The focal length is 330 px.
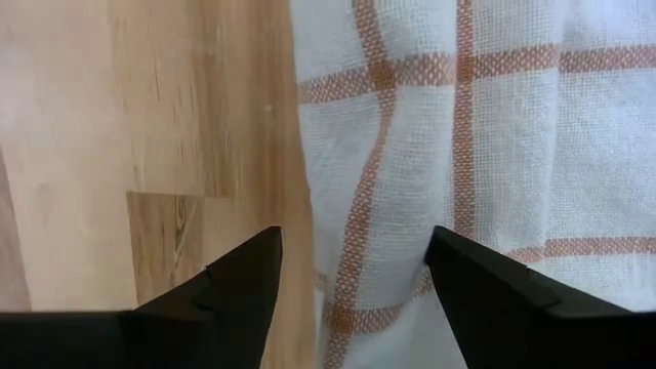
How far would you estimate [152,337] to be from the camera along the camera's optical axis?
0.039m

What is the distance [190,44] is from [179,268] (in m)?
0.085

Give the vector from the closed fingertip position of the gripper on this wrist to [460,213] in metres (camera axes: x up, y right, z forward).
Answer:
(0.009, 0.036, 0.005)

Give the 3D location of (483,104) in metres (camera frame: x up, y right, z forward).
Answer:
(0.027, 0.051, 0.107)

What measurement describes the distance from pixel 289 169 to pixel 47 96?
0.093m

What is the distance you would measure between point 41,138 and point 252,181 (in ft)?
0.269

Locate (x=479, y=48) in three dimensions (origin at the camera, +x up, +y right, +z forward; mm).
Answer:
(43, 48, 104)

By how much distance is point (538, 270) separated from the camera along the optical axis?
12.0cm

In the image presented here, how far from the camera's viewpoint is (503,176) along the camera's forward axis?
0.111m

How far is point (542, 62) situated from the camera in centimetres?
10.3

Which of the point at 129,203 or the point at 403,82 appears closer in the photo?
the point at 403,82

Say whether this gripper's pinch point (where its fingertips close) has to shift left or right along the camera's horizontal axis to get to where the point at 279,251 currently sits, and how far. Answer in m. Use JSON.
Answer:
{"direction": "left", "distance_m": 0.024}

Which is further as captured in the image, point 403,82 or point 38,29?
point 38,29

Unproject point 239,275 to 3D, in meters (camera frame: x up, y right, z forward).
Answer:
(-0.019, -0.018, 0.070)

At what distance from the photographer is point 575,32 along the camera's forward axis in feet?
0.345

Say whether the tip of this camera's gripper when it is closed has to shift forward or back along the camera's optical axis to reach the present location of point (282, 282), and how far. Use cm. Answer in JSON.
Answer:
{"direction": "forward", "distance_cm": 2.4}

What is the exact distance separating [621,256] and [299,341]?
0.127 meters

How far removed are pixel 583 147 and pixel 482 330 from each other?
3.15 inches

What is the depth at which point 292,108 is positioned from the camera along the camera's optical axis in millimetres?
117

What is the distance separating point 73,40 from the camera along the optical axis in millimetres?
116

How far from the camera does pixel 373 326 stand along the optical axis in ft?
0.350

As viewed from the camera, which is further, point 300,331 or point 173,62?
point 300,331

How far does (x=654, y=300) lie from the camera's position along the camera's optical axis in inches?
4.80

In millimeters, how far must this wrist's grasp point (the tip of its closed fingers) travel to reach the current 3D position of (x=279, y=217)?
34

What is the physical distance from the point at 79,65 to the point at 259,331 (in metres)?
0.113
